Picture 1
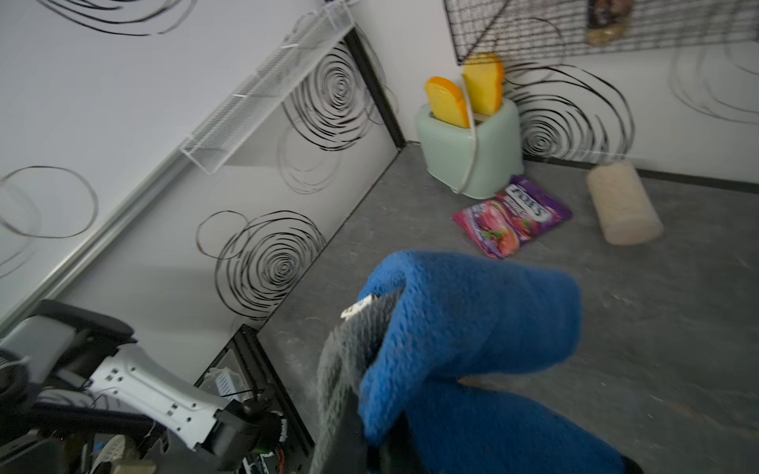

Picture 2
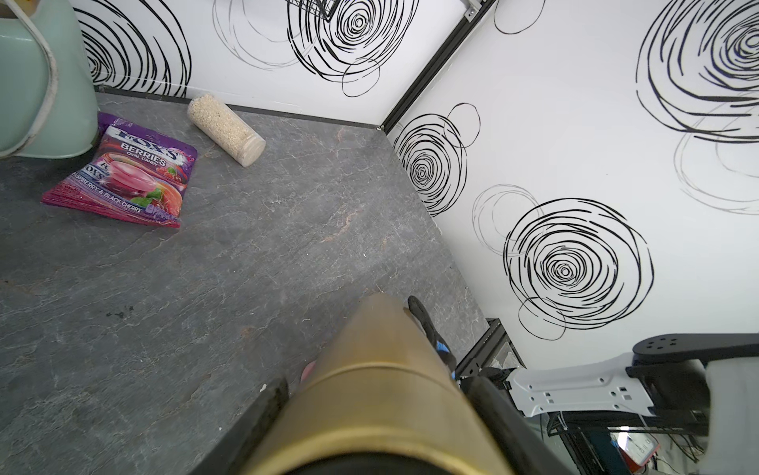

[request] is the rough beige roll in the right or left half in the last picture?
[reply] Left.
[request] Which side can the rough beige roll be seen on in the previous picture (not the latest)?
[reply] Right.
